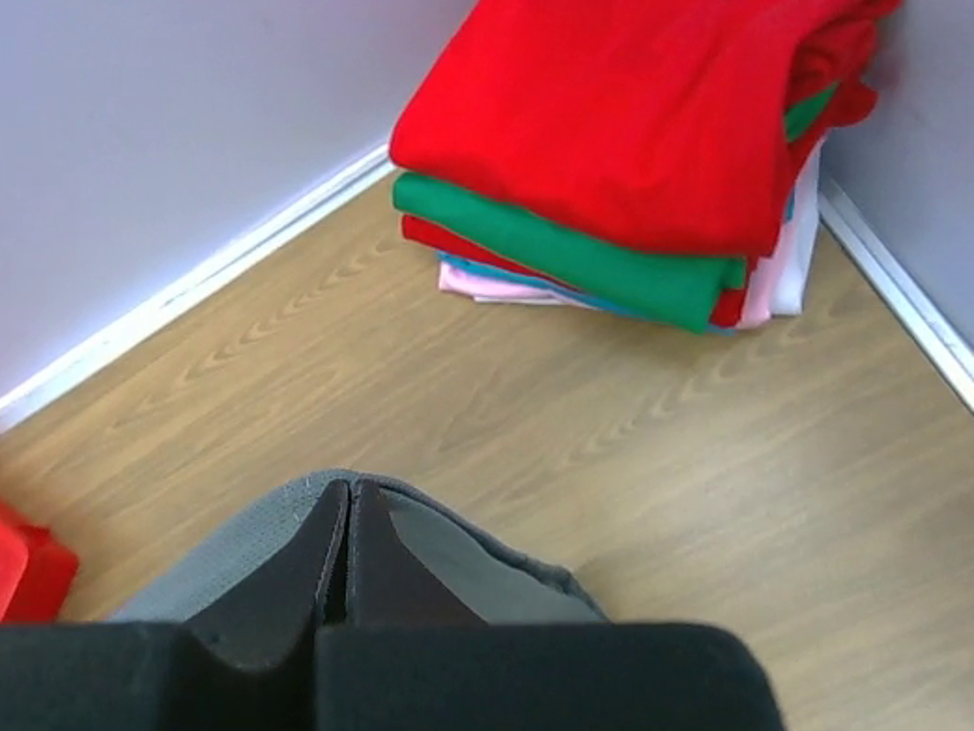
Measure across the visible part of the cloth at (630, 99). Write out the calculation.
True size ≈ 27.6 cm
Endpoints: (417, 92), (869, 108)
Apparent size = √((869 − 417)² + (108 − 92)²) = 452 px
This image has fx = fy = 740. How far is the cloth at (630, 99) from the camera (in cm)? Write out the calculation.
Distance = focal length × true size ÷ apparent size = 740 × 27.6 ÷ 452 = 45.2 cm
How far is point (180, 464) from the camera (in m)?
0.666
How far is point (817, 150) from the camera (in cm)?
49.4
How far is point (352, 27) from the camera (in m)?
0.535
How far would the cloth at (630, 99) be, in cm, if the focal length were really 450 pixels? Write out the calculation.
Distance = focal length × true size ÷ apparent size = 450 × 27.6 ÷ 452 = 27.5 cm
